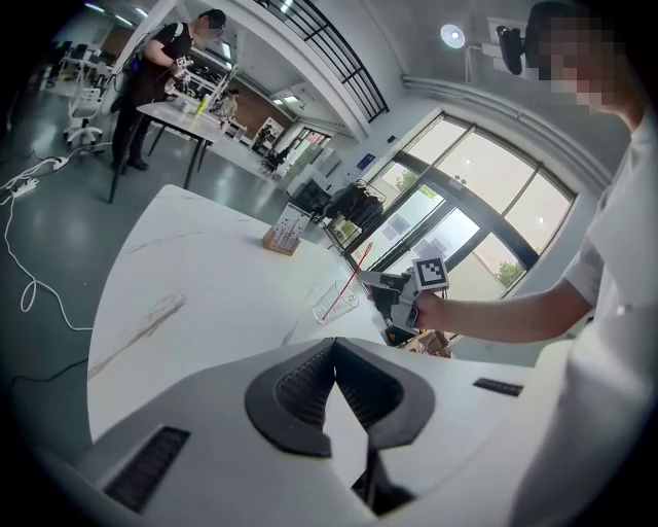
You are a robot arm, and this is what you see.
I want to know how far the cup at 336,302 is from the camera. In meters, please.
That's 0.358 m.
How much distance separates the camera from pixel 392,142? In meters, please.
Around 2.962 m.
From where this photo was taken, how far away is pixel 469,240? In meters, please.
Looks like 2.094 m.
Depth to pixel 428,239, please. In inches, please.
Its depth is about 100.3 in.
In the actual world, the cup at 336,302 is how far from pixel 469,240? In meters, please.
Best guess: 2.935 m.
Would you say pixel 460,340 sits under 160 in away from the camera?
yes
